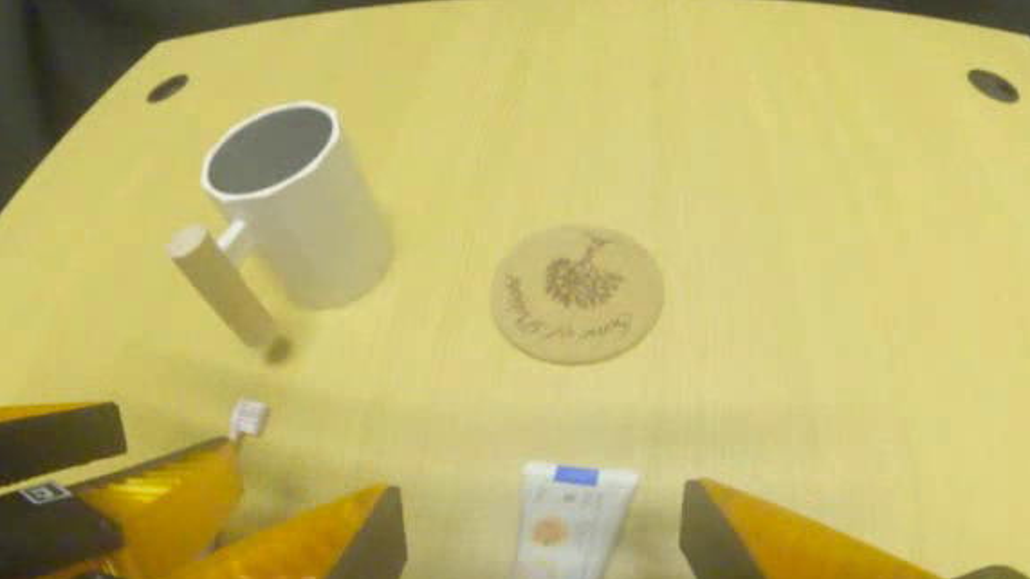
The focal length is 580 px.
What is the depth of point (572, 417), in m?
0.244
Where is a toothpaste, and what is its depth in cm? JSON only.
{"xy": [574, 496], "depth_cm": 20.7}
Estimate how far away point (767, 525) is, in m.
0.114
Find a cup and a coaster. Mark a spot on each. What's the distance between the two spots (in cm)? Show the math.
Cup: at (285, 186), depth ≈ 22.3 cm
Coaster: at (574, 285), depth ≈ 29.1 cm
Offset in the image plane ≈ 13.3 cm
Depth offset = 29.1 - 22.3 = 6.8 cm
Straight-line distance = √(offset in the image plane² + depth offset²) = √(13.3² + 6.8²) = 14.9 cm
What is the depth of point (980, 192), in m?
0.321
